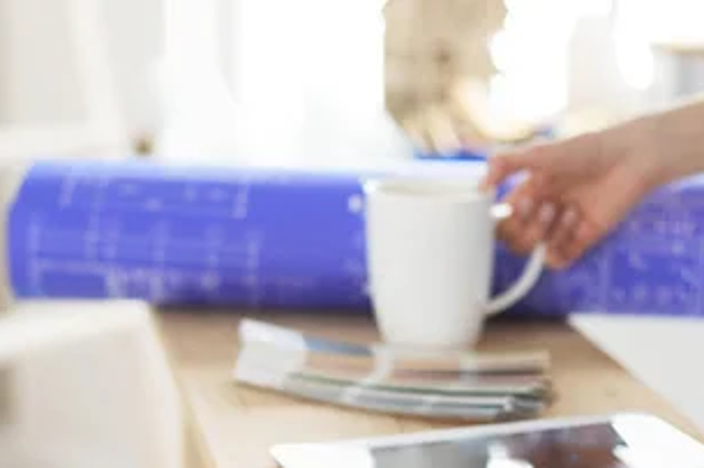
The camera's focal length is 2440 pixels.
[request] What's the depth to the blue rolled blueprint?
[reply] 1.6 m
